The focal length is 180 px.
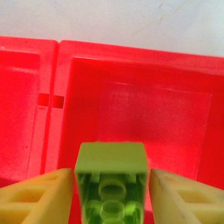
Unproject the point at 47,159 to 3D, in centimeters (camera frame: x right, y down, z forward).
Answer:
(-3.7, 2.8, 10.6)

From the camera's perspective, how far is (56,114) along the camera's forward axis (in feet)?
0.342

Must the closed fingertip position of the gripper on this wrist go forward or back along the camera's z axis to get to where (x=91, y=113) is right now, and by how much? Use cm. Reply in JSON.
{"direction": "forward", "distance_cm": 6.2}

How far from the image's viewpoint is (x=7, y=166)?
19.3 cm

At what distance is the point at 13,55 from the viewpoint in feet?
0.383

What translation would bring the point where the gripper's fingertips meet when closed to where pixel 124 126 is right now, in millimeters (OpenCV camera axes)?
(12, -20, 79)

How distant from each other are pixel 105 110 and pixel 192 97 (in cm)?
7.9

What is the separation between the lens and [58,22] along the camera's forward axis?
0.184m

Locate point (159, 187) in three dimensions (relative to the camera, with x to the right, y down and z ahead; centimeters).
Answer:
(2.1, 3.3, 8.0)

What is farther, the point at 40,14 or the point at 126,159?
the point at 40,14

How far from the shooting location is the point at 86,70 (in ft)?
0.390

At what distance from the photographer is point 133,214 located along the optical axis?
0.292 ft

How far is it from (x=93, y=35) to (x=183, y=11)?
3.33 inches

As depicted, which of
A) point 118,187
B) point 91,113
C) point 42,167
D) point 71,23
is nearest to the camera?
point 118,187

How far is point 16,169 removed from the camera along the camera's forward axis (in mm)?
192

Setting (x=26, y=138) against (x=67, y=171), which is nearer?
(x=67, y=171)

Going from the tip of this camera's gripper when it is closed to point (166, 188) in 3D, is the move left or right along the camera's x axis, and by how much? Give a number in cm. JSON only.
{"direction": "right", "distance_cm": 2.1}

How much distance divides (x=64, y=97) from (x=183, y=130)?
0.372ft

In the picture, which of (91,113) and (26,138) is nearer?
(91,113)

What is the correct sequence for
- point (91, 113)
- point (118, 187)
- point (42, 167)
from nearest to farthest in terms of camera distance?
point (118, 187) → point (42, 167) → point (91, 113)

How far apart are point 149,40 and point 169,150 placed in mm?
103

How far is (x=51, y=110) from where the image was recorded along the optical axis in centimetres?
10.5

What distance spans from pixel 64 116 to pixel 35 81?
0.335 ft

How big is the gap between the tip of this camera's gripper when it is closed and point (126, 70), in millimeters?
63

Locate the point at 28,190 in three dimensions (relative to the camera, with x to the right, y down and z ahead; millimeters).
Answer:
(-33, 31, 71)

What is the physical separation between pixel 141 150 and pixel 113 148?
0.046ft

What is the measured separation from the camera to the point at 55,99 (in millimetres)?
104
